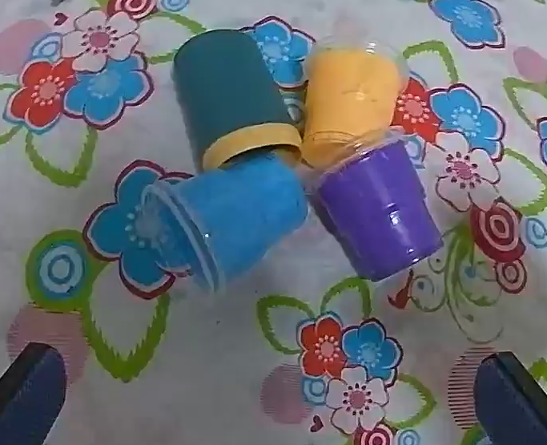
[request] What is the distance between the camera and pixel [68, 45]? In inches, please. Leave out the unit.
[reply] 14.9
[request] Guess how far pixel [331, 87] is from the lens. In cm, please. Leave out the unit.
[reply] 31.7
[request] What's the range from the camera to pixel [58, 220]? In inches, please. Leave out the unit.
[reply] 12.6
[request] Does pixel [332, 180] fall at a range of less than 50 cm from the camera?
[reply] Yes
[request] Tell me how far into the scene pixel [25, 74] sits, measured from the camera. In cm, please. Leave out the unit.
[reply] 36.4
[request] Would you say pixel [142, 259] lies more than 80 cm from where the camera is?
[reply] No
